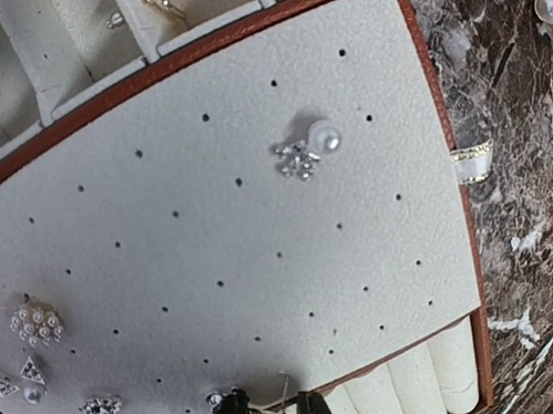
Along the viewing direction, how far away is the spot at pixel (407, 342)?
Close to 9.6 cm.
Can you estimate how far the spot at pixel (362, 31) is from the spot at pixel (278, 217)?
I get 4.1 cm.
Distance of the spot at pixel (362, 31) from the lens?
Maybe 6.7 cm.
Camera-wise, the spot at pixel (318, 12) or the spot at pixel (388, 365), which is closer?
The spot at pixel (318, 12).
